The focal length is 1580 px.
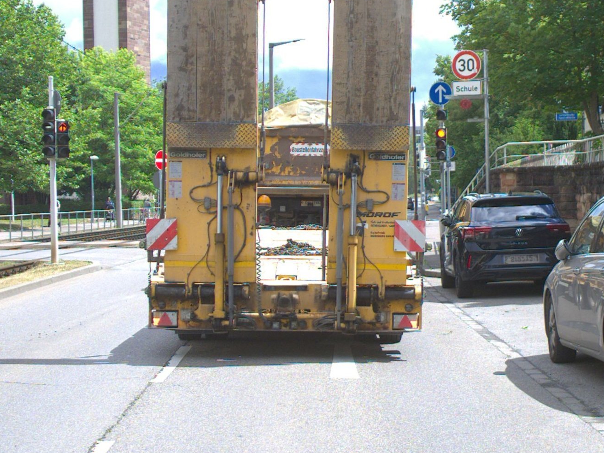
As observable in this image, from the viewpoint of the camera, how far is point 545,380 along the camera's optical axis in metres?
13.2

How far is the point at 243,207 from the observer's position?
564 inches

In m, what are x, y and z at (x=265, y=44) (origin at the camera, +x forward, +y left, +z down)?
(14.27, 0.33, -1.63)

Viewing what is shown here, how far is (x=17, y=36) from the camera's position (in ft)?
244

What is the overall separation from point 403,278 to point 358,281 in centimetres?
42

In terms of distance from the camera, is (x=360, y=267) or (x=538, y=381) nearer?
(x=538, y=381)

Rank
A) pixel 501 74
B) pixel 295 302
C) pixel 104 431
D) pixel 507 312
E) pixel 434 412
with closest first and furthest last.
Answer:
pixel 104 431
pixel 434 412
pixel 295 302
pixel 507 312
pixel 501 74

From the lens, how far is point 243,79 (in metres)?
14.2

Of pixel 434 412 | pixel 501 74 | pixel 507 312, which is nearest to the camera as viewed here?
pixel 434 412

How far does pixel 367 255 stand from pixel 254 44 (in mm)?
2155

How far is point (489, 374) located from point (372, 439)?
3.82m

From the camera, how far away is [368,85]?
14191mm

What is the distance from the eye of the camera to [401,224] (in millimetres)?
14280

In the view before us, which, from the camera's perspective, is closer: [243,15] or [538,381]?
[538,381]

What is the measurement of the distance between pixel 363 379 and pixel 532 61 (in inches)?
908

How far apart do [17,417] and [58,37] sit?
6516 centimetres

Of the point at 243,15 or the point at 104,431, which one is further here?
the point at 243,15

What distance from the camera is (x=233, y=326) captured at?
14.2 meters

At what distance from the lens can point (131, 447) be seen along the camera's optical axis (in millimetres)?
9642

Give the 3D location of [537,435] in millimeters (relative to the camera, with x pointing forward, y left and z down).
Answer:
(10213, -1526, 1345)

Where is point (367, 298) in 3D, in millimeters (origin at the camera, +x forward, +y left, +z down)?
(14244, -596, 644)

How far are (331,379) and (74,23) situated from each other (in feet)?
220

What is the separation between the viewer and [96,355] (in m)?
15.1
